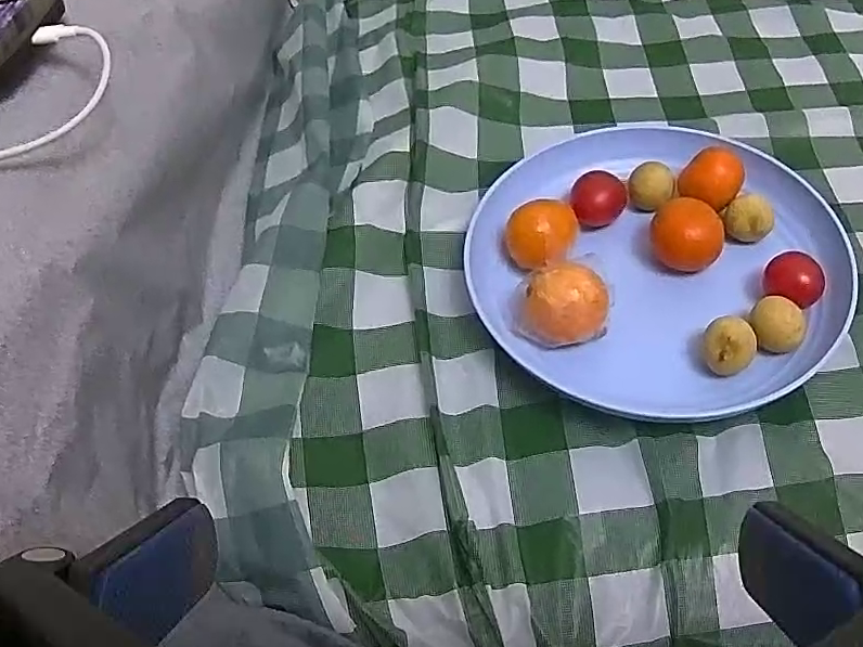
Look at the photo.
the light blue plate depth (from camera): 370 mm.
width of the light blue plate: 195 mm.
